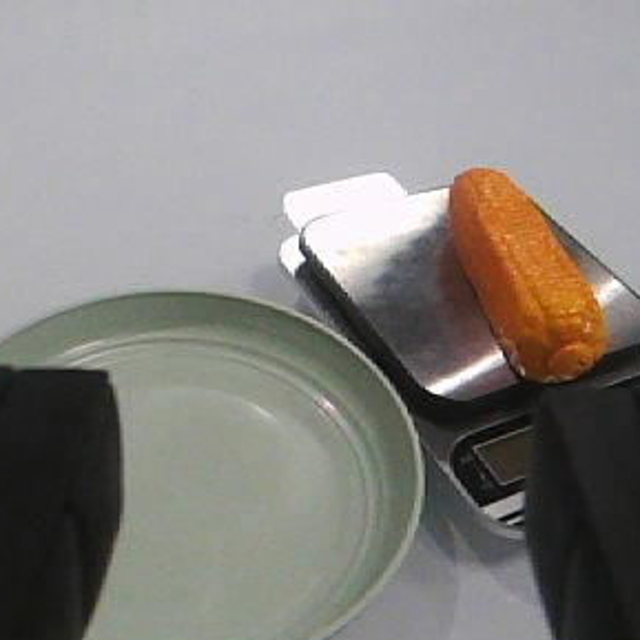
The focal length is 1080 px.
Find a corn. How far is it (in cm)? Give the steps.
Location: (539, 302)
Edges: (476, 296), (565, 251)
Apparent size = sqrt((565 - 476)**2 + (296 - 251)**2) = 100 px
Real size ~ 4.4 cm
Distance from the camera = focal length * real size / apparent size = 1080 * 4.4 / 100 = 47.5 cm
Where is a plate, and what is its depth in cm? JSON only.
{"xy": [273, 468], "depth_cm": 45.2}
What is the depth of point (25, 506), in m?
0.089
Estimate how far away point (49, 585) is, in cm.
8.4
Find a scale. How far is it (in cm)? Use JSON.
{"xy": [370, 257], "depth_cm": 52.6}
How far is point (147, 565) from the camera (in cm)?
40.6
